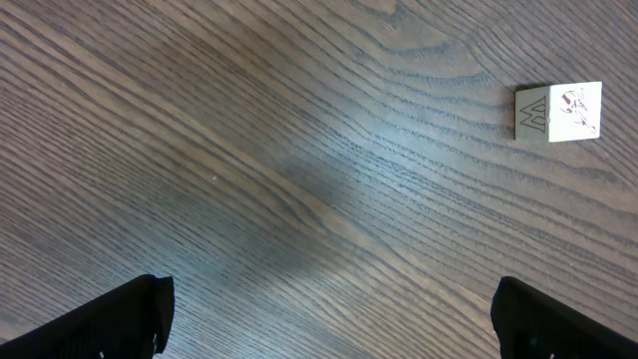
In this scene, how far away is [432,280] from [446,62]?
5.53 inches

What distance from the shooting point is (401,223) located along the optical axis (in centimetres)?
20.8

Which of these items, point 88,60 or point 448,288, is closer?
point 88,60

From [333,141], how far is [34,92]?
17.1 cm

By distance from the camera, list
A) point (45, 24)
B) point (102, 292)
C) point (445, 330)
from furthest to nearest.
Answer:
point (445, 330), point (102, 292), point (45, 24)

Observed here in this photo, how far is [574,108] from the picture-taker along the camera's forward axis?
176 millimetres

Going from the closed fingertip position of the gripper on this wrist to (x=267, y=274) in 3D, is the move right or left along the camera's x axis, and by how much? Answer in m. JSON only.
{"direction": "left", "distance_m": 0.032}

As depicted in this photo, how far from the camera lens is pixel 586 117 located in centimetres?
17.7

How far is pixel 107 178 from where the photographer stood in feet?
0.619

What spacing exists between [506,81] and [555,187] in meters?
0.080

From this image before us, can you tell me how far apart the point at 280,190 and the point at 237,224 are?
34 millimetres

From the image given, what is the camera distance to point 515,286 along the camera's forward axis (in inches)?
3.31

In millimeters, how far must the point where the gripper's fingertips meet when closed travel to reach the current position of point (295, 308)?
126

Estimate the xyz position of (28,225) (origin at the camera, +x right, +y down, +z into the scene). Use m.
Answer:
(-0.172, 0.027, 0.188)

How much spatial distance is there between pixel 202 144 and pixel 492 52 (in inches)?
7.31

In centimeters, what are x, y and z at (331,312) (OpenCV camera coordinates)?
(0.7, 8.7, 21.2)

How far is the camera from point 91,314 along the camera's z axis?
6.8 centimetres

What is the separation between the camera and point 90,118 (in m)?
0.184

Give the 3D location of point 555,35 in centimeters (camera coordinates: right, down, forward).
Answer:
(14.7, -9.1, 20.0)

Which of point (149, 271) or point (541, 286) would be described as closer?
point (149, 271)

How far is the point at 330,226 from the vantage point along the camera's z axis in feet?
0.671

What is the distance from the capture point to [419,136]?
20.2 centimetres

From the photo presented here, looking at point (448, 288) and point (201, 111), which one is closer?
point (201, 111)

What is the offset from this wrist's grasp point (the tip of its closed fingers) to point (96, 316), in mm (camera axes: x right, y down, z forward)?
(-47, -5, -27)

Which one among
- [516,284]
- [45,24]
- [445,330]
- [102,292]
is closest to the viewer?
[516,284]

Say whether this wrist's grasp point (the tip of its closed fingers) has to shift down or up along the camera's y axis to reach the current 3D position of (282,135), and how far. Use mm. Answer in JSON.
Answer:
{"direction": "up", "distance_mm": 61}

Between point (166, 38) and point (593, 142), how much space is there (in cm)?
27.6
